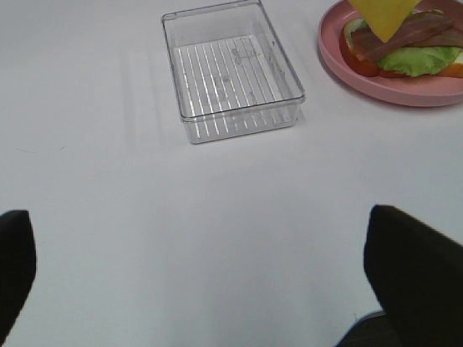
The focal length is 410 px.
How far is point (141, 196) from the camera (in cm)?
42.2
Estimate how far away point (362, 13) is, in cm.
46.8
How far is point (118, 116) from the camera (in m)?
0.495
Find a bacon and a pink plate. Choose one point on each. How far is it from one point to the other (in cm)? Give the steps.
Bacon: pixel (421, 25), depth ≈ 50.1 cm
Pink plate: pixel (427, 89), depth ≈ 47.6 cm
Gap in the image plane ≈ 8.0 cm
Depth gap = 50.1 - 47.6 = 2.5 cm
Total distance = √(gap in the image plane² + depth gap²) = √(8.0² + 2.5²) = 8.4 cm
